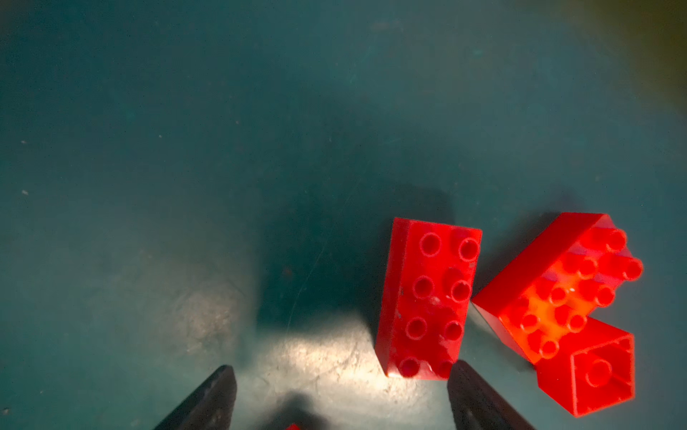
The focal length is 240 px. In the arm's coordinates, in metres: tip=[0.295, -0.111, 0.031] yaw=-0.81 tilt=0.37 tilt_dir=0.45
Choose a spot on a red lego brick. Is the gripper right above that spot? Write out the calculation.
Red lego brick: at (433, 251)
Spot straight below the gripper: (330, 334)
Gap right in the image ≈ 0.040 m
Gap up in the image ≈ 0.042 m
Image right, in the arm's axes = (cos(yaw), sin(yaw)) = (cos(-0.81), sin(-0.81)) = (0.689, -0.724)
Image up, in the arm's axes = (-sin(yaw), cos(yaw)) = (0.724, 0.689)
Move = gap right · image right + gap up · image up = 0.040 · (0.689, -0.724) + 0.042 · (0.724, 0.689) = (0.058, 0.000) m
New position = tip + move = (0.295, -0.111) + (0.058, 0.000) = (0.353, -0.111) m
Distance to move = √(0.058² + 0.000²) = 0.058 m
Lined up (within 0.02 m)? 0.058 ≥ 0.02, so no
